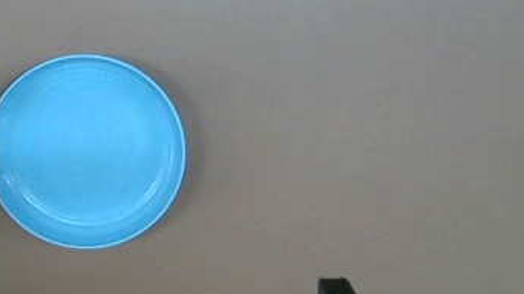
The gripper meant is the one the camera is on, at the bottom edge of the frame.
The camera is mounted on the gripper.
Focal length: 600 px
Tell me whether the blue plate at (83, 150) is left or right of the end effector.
Left
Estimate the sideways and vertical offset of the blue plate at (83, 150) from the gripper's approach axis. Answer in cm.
9 centimetres left, 7 centimetres down
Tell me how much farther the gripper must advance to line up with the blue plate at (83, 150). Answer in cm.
Around 43 centimetres
